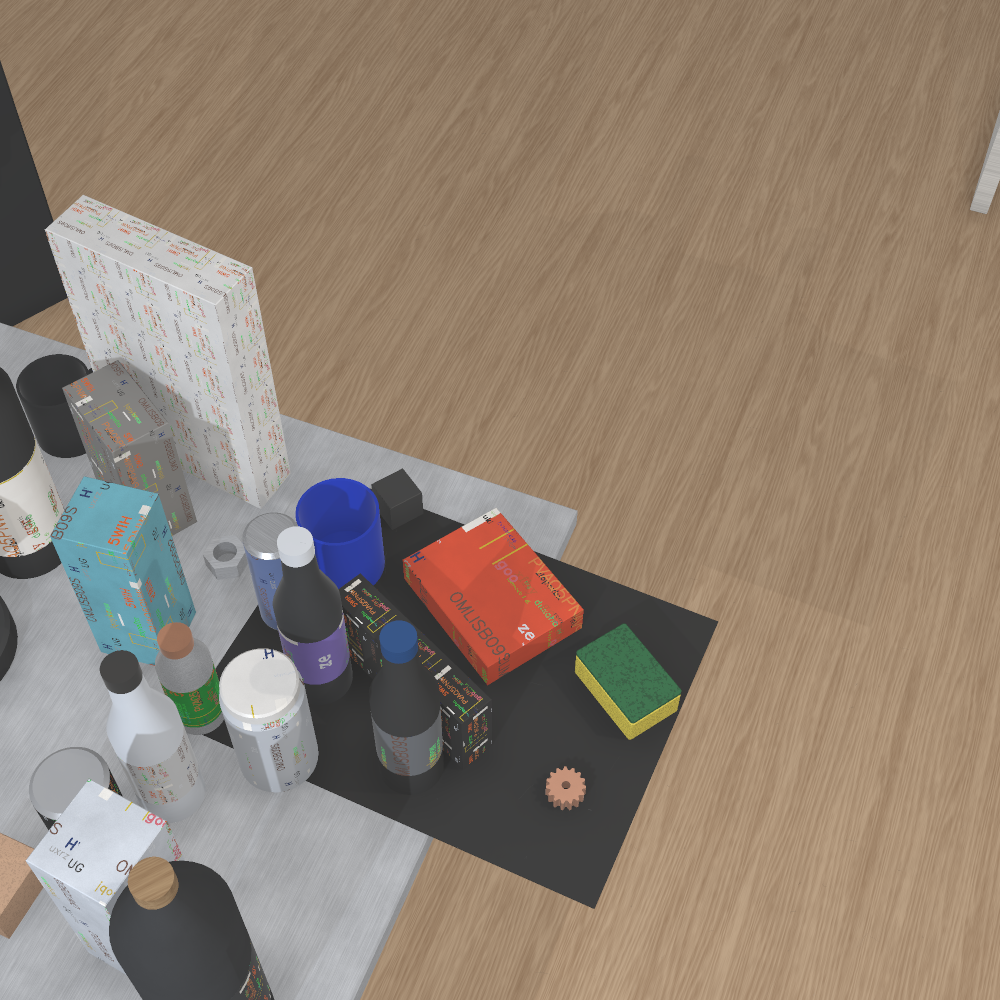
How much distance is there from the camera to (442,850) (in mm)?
1944

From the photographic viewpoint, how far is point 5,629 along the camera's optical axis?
1353 millimetres

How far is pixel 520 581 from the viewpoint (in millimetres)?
1385

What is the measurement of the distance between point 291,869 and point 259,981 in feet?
0.555

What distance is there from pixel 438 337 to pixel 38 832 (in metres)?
1.409

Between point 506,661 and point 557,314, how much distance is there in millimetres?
1301

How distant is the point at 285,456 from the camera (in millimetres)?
1480

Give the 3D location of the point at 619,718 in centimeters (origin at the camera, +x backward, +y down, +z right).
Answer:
(-131.6, 20.4, 11.1)

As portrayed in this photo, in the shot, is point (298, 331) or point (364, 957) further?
point (298, 331)

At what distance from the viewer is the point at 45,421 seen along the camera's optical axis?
147.1cm

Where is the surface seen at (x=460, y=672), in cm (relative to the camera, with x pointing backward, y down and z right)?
(-126.0, 15.4, -3.5)

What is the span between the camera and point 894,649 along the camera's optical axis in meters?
2.137

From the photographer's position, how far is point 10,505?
133.4cm

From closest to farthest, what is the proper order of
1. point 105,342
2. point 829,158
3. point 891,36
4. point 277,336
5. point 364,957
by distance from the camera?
point 364,957 < point 105,342 < point 277,336 < point 829,158 < point 891,36

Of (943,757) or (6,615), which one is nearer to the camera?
(6,615)

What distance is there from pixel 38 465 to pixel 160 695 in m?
0.305

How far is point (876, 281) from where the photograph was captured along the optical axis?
8.531 ft
